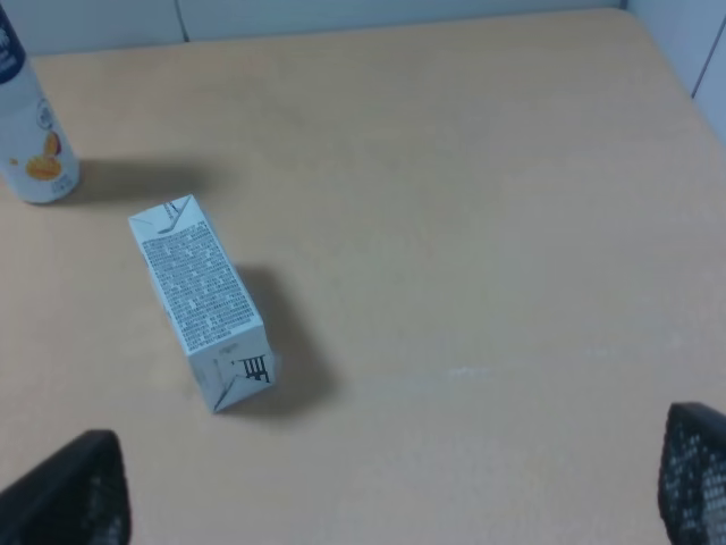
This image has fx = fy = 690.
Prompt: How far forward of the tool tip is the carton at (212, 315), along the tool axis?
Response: Still 0.225 m.

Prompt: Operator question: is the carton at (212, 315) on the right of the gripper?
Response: No.

